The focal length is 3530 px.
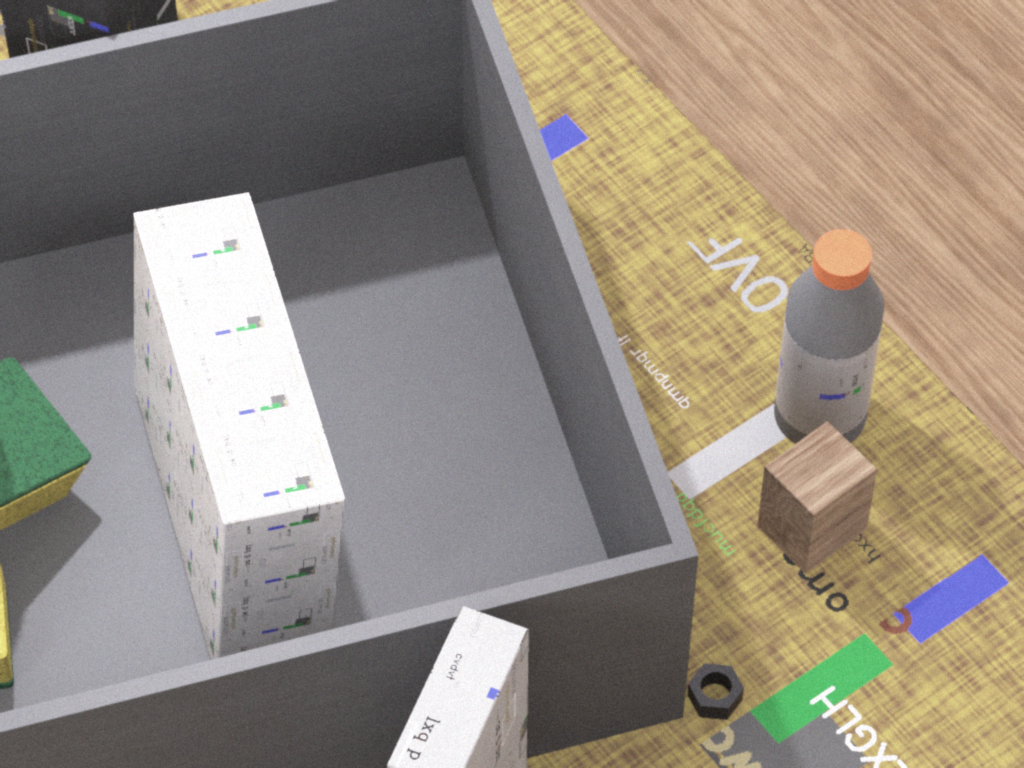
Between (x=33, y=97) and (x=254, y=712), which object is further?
(x=33, y=97)

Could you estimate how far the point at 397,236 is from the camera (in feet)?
6.722

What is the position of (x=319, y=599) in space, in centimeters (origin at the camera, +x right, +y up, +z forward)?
(-10.0, -11.2, 183.8)

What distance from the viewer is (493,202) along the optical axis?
2019mm

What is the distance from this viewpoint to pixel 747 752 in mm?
1869

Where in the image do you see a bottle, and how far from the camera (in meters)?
(830, 341), 1.882 meters

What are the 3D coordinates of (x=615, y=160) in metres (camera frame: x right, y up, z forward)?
(0.061, 0.132, 2.084)

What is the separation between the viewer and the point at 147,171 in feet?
6.584

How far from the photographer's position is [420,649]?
1735 millimetres

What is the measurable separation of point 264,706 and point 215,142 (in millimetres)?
400

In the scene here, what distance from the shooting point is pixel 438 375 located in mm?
1996

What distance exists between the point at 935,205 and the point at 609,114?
1.030 meters

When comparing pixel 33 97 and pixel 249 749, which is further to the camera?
pixel 33 97

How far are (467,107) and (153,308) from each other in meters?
0.270

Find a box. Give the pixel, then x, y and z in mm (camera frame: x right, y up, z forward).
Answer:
[233, 427], at (-141, -22, 1783)

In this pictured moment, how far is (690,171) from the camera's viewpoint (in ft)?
6.822

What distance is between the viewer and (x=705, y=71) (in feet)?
10.384

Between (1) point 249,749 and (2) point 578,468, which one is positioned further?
(2) point 578,468

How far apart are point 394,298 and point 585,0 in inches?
48.40
